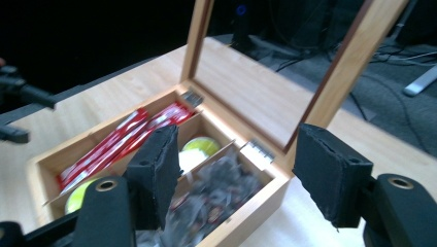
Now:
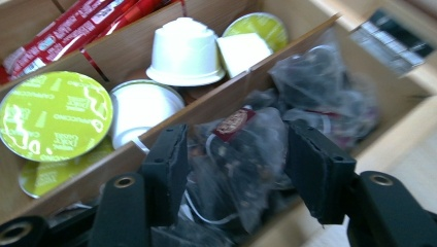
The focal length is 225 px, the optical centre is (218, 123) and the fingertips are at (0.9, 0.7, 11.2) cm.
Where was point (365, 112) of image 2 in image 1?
[254, 188]
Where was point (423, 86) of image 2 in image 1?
[269, 175]
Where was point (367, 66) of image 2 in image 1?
[250, 164]
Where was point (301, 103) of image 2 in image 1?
[218, 186]
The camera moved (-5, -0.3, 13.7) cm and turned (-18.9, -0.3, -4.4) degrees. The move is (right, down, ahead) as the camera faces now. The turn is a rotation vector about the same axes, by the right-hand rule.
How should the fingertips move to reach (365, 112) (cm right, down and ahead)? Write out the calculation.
In image 1: (254, 188)
Lens distortion: small
Corrected for the turn = (254, 188) rotated by (18.9, 0.3, 4.4) degrees = (252, 115)
Disparity in x = 252 - 365 = -113 px
Pixels from centre = 252 - 218 = 34 px
Depth = (focal length * move right - pixels from centre * move ahead) / disparity = (225 * (-5) - 34 * 13.7) / (-113) = (-1125 - 465.8) / (-113) = -1590.8 / (-113) = 14.1 cm
Right of the camera = (x - centre x) * depth / focal length = (365 - 218) * 14.1 / 225 = 9.2 cm
Down from the camera = (y - centre y) * depth / focal length = (112 - 123) * 14.1 / 225 = -0.7 cm
Offset = (right, down, depth) - fingertips = (9.2, -0.7, 14.1) - (0.9, 0.7, 11.2) = (8.3, -1.4, 2.9) cm
If I closed now, would that point be between the fingertips? no
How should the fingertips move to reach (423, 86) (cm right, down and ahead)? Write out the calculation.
In image 1: (269, 175)
Lens distortion: small
Corrected for the turn = (269, 175) rotated by (18.9, 0.3, 4.4) degrees = (268, 104)
Disparity in x = 268 - 423 = -155 px
Pixels from centre = 268 - 218 = 50 px
Depth = (focal length * move right - pixels from centre * move ahead) / disparity = (225 * (-5) - 50 * 13.7) / (-155) = (-1125 - 685) / (-155) = -1810 / (-155) = 11.7 cm
Right of the camera = (x - centre x) * depth / focal length = (423 - 218) * 11.7 / 225 = 10.7 cm
Down from the camera = (y - centre y) * depth / focal length = (86 - 123) * 11.7 / 225 = -1.9 cm
Offset = (right, down, depth) - fingertips = (10.7, -1.9, 11.7) - (0.9, 0.7, 11.2) = (9.8, -2.6, 0.5) cm
If I closed now, would that point be between the fingertips? no
